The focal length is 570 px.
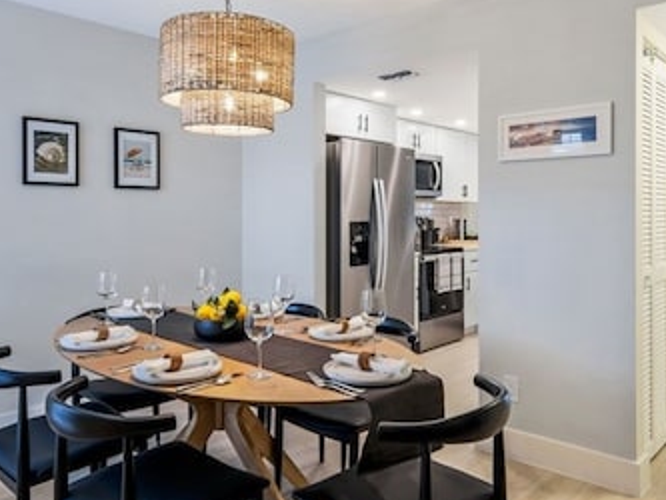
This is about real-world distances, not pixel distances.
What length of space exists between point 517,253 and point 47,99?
115 inches

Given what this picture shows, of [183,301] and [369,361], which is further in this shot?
[183,301]

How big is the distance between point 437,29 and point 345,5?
559 mm

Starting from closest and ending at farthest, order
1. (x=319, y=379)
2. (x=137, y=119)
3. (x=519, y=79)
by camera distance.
(x=319, y=379)
(x=519, y=79)
(x=137, y=119)

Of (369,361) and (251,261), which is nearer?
(369,361)

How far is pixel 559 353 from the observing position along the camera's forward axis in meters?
2.86

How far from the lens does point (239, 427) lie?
2217mm

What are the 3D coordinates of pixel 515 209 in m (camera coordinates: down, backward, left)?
(-0.22, -2.97, -0.96)

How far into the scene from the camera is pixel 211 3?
324 centimetres

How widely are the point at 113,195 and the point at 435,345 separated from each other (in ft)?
10.4

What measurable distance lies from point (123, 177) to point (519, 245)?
257 cm

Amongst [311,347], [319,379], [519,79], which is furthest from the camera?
[519,79]

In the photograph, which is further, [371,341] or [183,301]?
[183,301]

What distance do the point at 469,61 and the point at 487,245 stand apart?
4.01ft

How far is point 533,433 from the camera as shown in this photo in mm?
2975

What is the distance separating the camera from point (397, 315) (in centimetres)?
485

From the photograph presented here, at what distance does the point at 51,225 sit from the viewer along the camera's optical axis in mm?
3502

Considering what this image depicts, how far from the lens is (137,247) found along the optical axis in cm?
389

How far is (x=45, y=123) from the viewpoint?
11.2 feet

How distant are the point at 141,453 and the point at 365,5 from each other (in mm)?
2622

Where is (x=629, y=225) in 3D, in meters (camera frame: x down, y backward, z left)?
(-0.12, -2.60, -1.36)

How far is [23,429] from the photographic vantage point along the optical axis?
195 cm

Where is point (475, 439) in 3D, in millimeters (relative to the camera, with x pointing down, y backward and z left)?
(492, -1520, -374)
